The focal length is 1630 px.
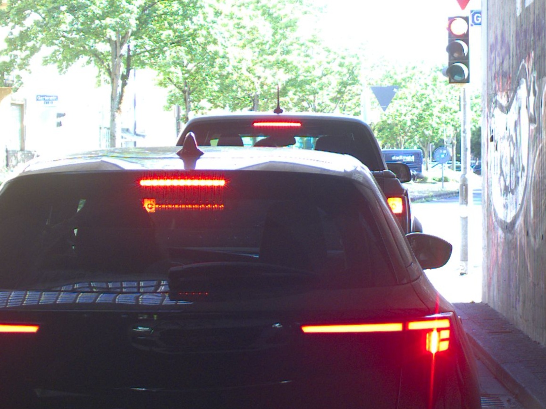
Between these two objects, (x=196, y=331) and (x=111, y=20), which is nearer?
(x=196, y=331)

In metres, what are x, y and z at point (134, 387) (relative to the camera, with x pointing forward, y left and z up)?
(4.32, 0.36, -0.48)

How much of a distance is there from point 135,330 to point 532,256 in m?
9.29

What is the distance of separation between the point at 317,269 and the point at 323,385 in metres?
0.38

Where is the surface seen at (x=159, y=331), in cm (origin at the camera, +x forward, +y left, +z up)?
(432, 30, -33)

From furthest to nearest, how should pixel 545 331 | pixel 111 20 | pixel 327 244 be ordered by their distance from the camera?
pixel 111 20
pixel 545 331
pixel 327 244

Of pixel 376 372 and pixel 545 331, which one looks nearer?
pixel 376 372

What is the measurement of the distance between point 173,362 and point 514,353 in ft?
26.2

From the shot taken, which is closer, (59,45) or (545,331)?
(545,331)

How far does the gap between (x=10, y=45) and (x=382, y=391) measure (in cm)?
6170

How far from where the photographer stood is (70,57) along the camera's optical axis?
200ft

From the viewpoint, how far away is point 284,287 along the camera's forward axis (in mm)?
4386

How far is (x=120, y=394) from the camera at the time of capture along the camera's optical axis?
4353mm

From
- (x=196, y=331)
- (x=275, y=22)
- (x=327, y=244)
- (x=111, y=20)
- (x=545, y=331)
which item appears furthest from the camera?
(x=275, y=22)

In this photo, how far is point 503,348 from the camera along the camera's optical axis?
12.3m

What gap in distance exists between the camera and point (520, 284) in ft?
46.3

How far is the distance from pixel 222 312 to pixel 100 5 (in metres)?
51.2

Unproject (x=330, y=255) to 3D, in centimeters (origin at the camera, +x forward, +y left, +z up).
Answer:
(461, -16, -14)

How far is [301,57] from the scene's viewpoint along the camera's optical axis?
78.7 metres

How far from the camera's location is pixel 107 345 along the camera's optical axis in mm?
4371

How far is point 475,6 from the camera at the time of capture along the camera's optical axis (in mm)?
19530

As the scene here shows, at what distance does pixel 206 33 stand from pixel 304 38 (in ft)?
59.9

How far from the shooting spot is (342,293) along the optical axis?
4.53 m
